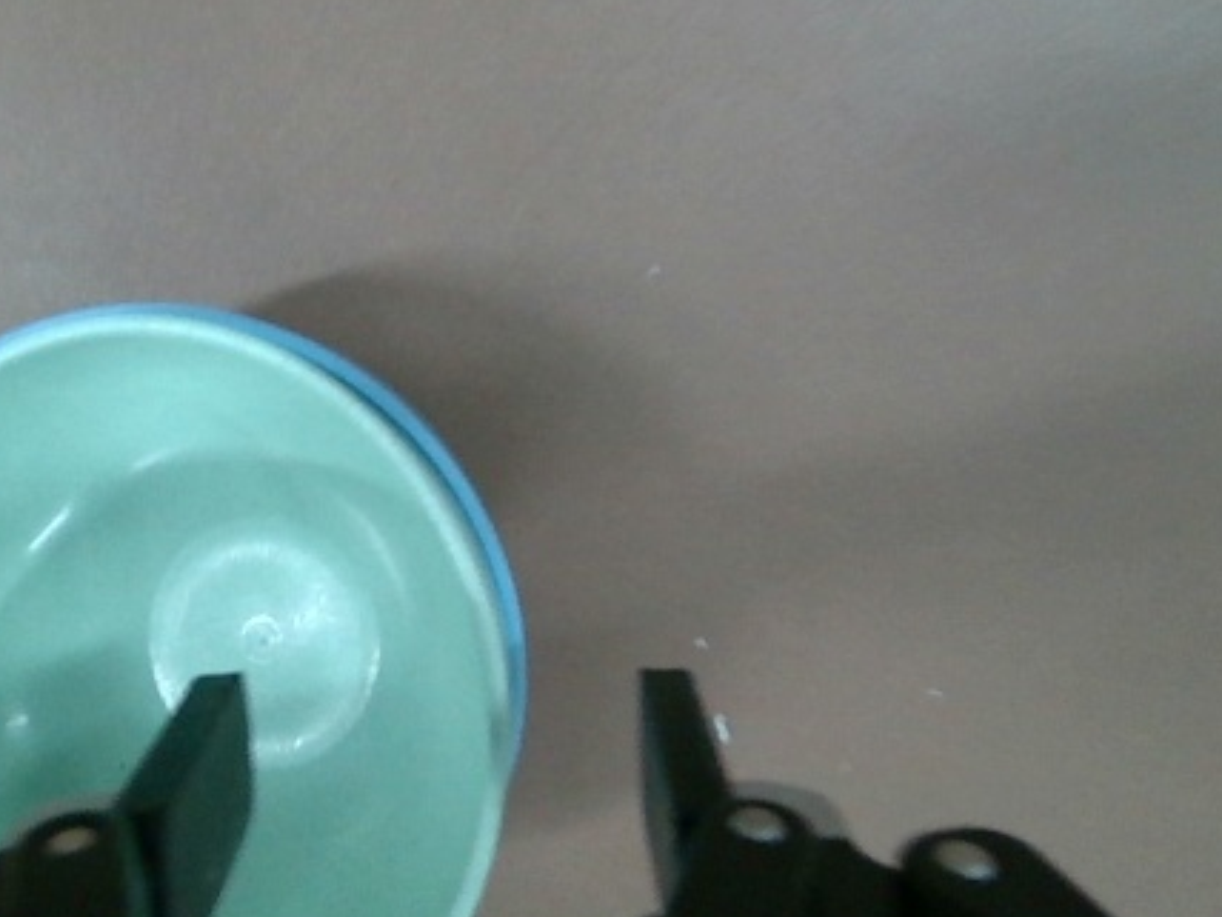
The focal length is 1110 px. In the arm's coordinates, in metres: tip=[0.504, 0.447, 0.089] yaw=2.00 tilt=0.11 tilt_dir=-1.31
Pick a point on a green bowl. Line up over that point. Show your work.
Green bowl: at (129, 501)
Spot straight below the gripper: (478, 619)
Offset right in the picture ≈ -0.069 m
Offset up in the picture ≈ 0.020 m
Picture right, in the arm's axes = (cos(yaw), sin(yaw)) = (cos(2.00), sin(2.00)) = (-0.416, 0.909)
Picture up, in the arm's axes = (-sin(yaw), cos(yaw)) = (-0.909, -0.416)
Move = offset right × picture right + offset up × picture up = -0.069 × (-0.416, 0.909) + 0.020 × (-0.909, -0.416) = (0.011, -0.071) m
Target = tip + move = (0.504, 0.447) + (0.011, -0.071) = (0.515, 0.376) m
Distance to move = √(0.011² + (-0.071)²) = 0.072 m
Already lined up (within 0.02 m)? 0.072 ≥ 0.02, so no
